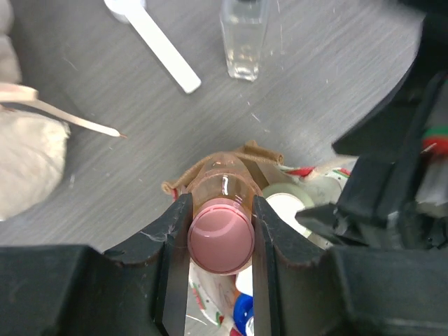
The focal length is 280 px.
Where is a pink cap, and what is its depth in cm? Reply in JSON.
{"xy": [221, 234], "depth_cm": 11.3}
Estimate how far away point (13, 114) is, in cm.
29.5
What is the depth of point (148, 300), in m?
0.06
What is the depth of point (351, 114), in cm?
41.6
